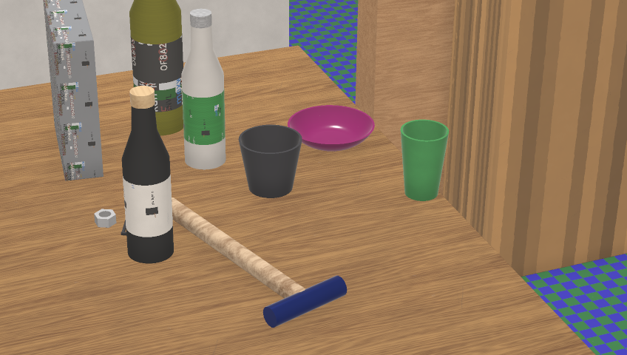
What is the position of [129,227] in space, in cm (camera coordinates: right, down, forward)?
(-23.4, 6.4, 176.7)

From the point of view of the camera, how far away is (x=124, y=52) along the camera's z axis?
2.367 meters

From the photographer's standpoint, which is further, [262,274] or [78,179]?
[78,179]

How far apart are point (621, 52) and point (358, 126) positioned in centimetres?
112.3

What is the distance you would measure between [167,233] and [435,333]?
14.67 inches

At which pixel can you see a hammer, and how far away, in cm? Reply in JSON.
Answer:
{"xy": [262, 271], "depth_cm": 172.7}

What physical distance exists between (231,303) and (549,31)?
144.0 cm

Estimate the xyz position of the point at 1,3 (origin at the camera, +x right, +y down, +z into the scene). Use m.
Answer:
(-0.507, -0.282, 2.246)

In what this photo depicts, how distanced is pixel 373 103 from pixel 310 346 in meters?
1.573

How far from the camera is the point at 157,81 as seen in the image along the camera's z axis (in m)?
2.052

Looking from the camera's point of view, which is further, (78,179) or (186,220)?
(78,179)

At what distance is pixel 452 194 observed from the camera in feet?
10.800

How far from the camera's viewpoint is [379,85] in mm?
3131

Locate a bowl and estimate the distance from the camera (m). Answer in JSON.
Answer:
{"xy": [332, 126], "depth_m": 2.115}

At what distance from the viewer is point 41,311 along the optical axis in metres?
1.684

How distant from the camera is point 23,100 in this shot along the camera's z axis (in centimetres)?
219.9

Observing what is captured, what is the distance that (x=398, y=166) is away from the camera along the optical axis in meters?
2.019

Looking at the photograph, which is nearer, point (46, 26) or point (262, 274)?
point (262, 274)

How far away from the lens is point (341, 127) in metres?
2.113
